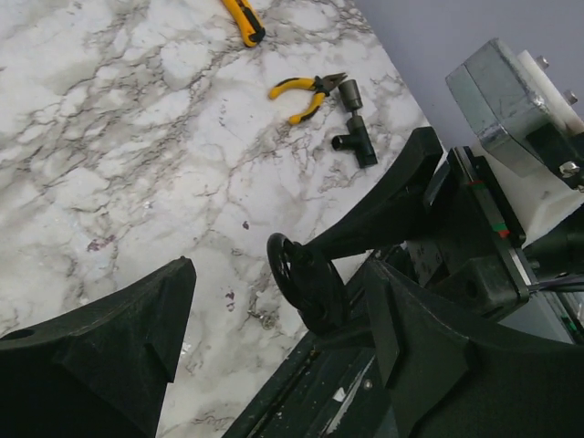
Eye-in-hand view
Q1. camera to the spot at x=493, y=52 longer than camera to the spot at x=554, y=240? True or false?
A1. False.

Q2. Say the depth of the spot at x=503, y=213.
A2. The spot at x=503, y=213 lies at roughly 16.3 cm from the camera.

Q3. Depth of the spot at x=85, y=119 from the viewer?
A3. The camera is separated from the spot at x=85, y=119 by 33.1 cm.

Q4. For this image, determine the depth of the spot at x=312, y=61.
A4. The range from the camera to the spot at x=312, y=61 is 53.1 cm.

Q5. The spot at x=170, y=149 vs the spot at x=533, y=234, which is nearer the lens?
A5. Of the spot at x=533, y=234 and the spot at x=170, y=149, the one nearer the lens is the spot at x=533, y=234.

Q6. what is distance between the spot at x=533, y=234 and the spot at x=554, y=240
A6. The straight-line distance between the spot at x=533, y=234 and the spot at x=554, y=240 is 4.3 cm.

